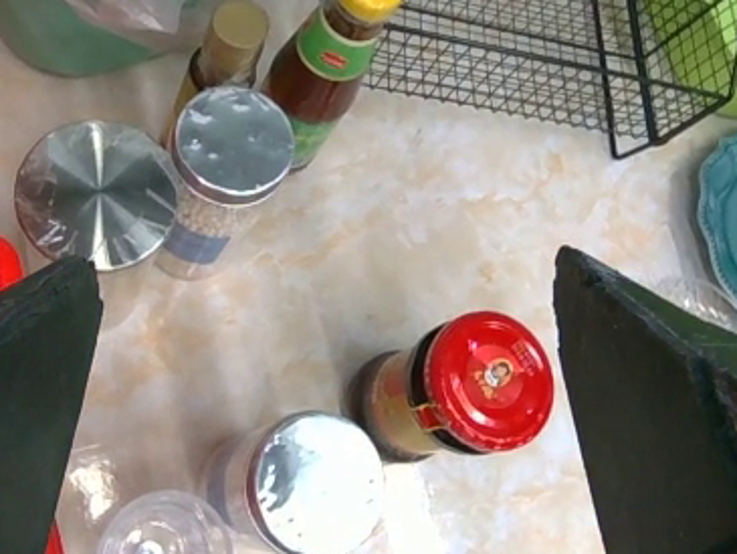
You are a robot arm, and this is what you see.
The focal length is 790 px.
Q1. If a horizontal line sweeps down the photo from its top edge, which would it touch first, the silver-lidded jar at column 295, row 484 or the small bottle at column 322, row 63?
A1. the small bottle

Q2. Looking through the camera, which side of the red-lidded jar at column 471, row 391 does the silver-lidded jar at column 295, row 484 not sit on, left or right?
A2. right

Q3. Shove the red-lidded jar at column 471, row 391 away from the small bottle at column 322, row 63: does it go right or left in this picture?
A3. right

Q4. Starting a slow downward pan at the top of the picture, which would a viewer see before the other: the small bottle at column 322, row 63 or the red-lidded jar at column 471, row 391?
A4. the small bottle

